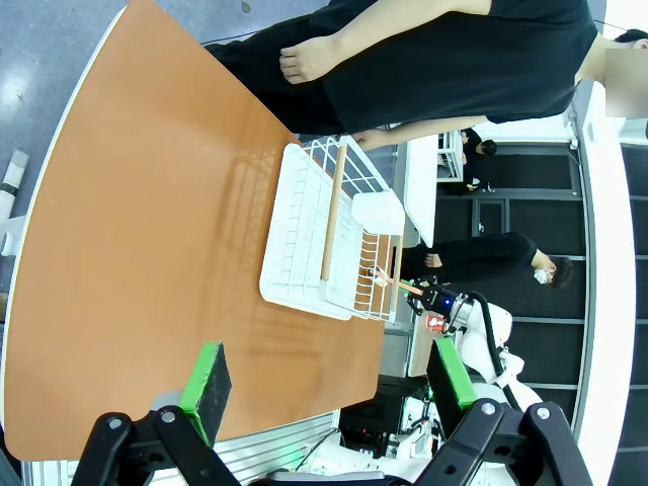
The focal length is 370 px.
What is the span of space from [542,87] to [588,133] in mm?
3715

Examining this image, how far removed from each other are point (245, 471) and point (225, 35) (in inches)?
71.74

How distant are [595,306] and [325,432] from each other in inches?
124.17

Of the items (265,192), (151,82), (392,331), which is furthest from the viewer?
(392,331)

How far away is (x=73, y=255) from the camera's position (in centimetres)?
33.0

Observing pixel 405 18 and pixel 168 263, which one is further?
pixel 405 18

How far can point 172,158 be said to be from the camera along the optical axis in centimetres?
45.3

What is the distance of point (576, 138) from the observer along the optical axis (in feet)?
11.12

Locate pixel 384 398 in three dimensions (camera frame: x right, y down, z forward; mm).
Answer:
(339, 839, 1922)

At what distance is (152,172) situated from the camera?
16.66 inches

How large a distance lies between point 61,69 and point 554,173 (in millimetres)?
4403

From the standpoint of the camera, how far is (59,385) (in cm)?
30.4

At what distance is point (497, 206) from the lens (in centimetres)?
379.9

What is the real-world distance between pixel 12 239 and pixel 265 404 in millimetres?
838

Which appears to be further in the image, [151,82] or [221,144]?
[221,144]

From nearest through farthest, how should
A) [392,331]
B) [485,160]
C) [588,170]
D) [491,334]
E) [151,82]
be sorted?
[151,82]
[491,334]
[392,331]
[588,170]
[485,160]

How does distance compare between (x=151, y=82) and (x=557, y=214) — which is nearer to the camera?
(x=151, y=82)

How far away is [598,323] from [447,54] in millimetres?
3418

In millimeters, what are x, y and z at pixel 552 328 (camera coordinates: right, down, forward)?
(2295, 804, 3134)

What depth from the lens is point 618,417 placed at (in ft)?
7.91

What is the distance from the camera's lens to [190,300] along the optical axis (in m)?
0.49

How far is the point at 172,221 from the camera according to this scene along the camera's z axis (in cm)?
46.0

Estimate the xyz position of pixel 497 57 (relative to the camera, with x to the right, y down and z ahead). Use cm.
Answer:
(34.1, -37.5, 59.6)
